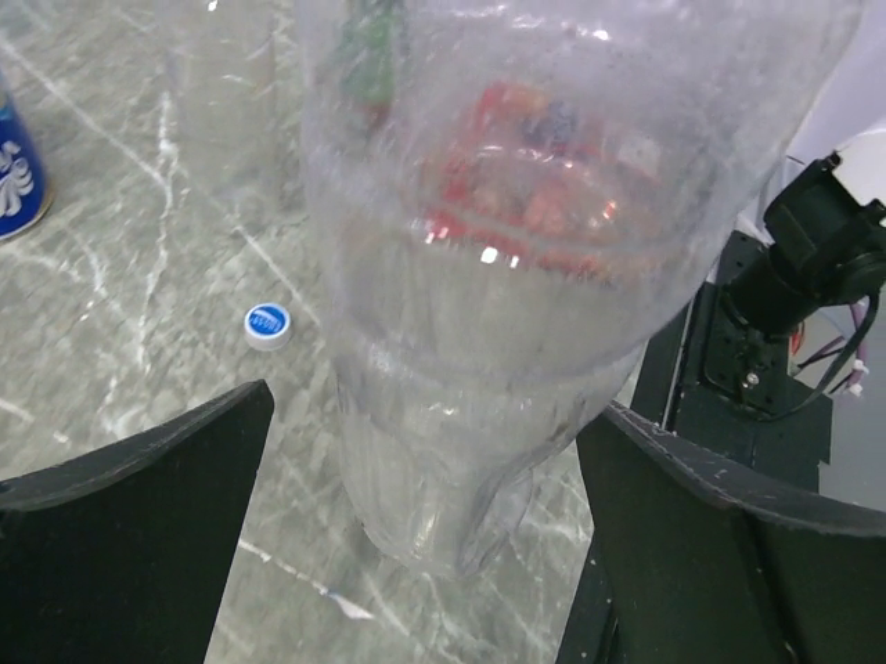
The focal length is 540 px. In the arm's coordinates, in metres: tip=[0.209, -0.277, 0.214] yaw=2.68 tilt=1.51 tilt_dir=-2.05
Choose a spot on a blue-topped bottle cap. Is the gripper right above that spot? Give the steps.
Blue-topped bottle cap: at (266, 324)
Spot straight below the gripper: (364, 567)
Offset right in the image: about -0.082 m
Offset up in the image: about 0.146 m
Image right, in the arm's axes = (cos(yaw), sin(yaw)) = (cos(2.68), sin(2.68)) = (-0.895, 0.445)
Image up, in the arm's axes = (-sin(yaw), cos(yaw)) = (-0.445, -0.895)
Move = offset right * image right + offset up * image up = -0.082 * (-0.895, 0.445) + 0.146 * (-0.445, -0.895) = (0.008, -0.167) m
New position = tip + move = (0.209, -0.277) + (0.008, -0.167) = (0.217, -0.444) m
Length of the move = sqrt(0.008^2 + (-0.167)^2) = 0.167 m
Lined up (within 0.02 m)? 0.167 >= 0.02, so no
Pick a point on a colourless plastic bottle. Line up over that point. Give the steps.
Colourless plastic bottle: at (213, 141)
Spot straight below the gripper: (364, 567)
Offset right in the image: about -0.155 m
Offset up in the image: about 0.312 m
Image right, in the arm's axes = (cos(yaw), sin(yaw)) = (cos(2.68), sin(2.68)) = (-0.895, 0.445)
Image up, in the arm's axes = (-sin(yaw), cos(yaw)) = (-0.445, -0.895)
Move = offset right * image right + offset up * image up = -0.155 * (-0.895, 0.445) + 0.312 * (-0.445, -0.895) = (0.000, -0.348) m
New position = tip + move = (0.209, -0.277) + (0.000, -0.348) = (0.209, -0.625) m
Length of the move = sqrt(0.000^2 + (-0.348)^2) = 0.348 m
Lined up already (within 0.02 m)? 0.348 >= 0.02, so no
